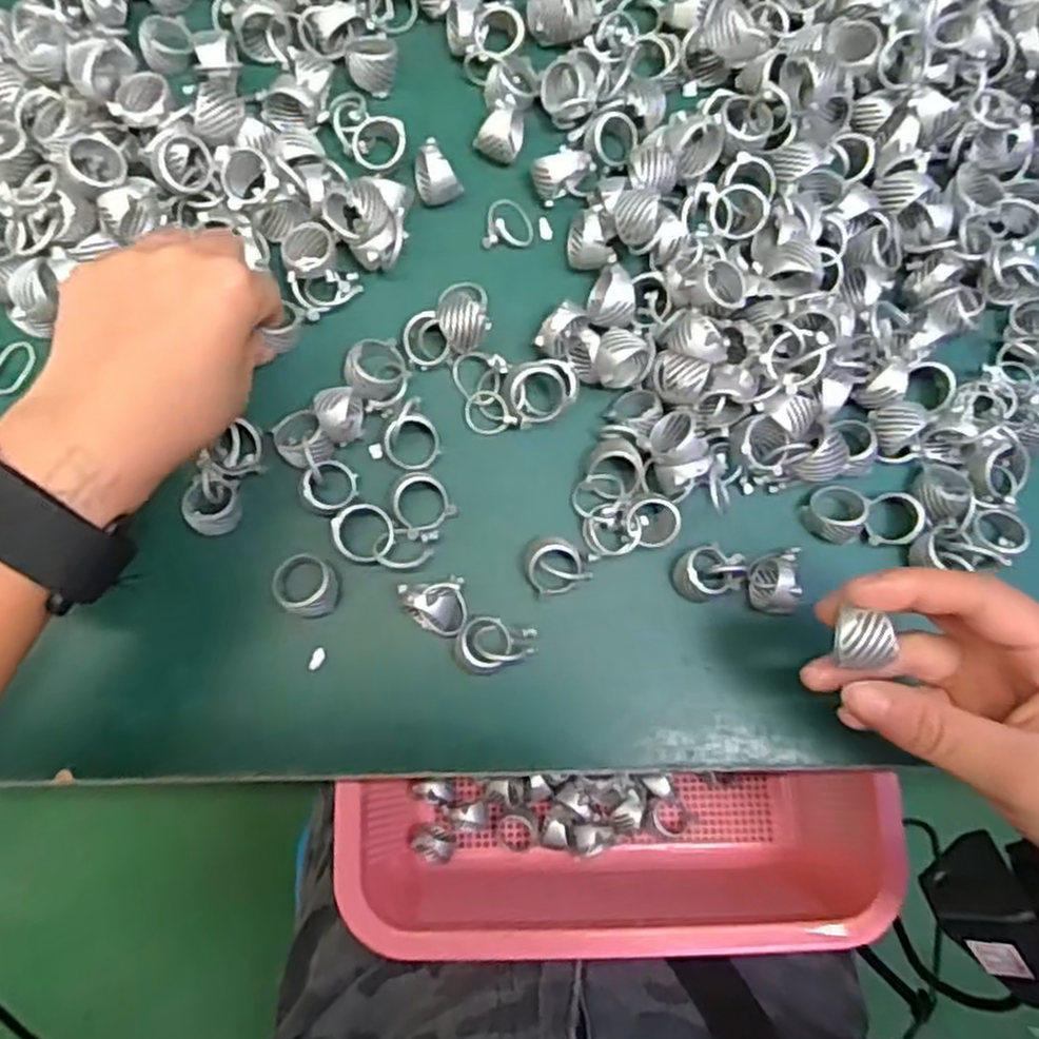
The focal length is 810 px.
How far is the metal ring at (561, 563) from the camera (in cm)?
33.3
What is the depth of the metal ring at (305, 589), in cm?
33.2
